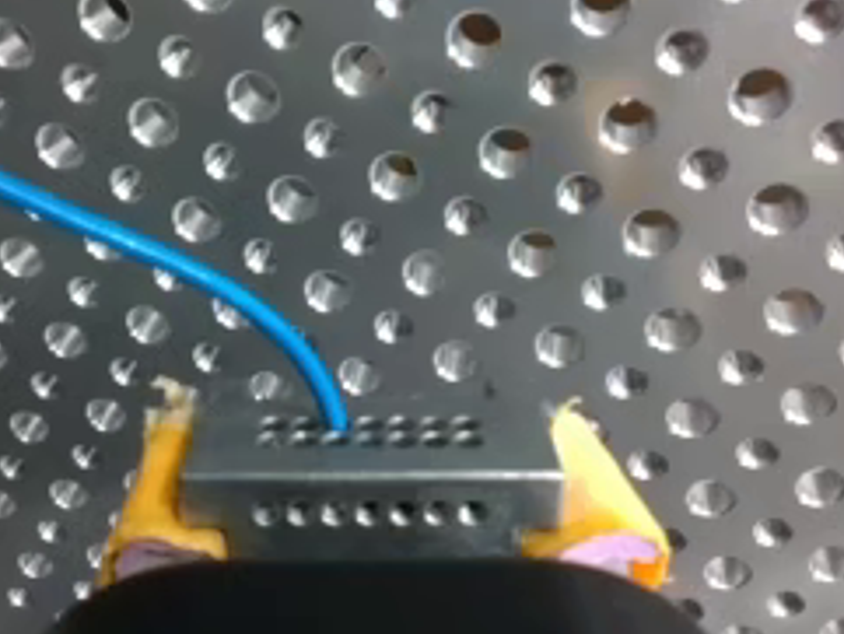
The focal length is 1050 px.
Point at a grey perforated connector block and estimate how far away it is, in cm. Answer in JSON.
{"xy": [425, 485], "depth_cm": 10.9}
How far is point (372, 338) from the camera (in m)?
0.20
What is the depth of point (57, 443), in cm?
23.8
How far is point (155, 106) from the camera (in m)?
0.19
